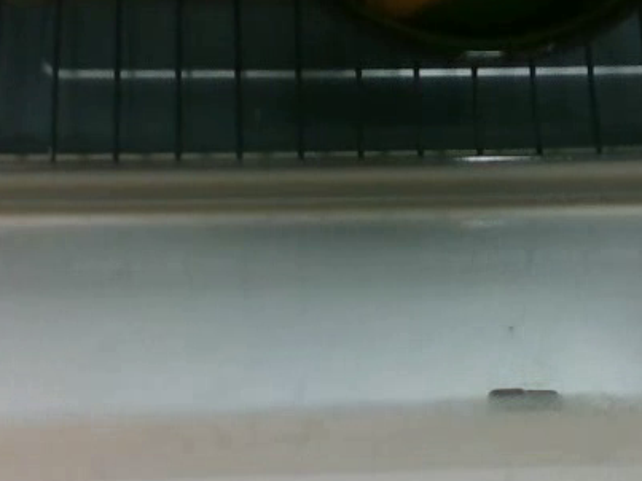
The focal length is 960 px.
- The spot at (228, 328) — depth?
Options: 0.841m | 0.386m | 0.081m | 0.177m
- 0.386m
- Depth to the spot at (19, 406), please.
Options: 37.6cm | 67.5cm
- 37.6cm
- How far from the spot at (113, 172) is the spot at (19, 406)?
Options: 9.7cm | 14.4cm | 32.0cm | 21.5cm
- 9.7cm
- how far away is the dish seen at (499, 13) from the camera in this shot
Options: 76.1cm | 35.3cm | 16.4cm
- 35.3cm
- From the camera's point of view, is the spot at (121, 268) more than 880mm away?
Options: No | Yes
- No
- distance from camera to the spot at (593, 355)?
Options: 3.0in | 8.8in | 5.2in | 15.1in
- 15.1in
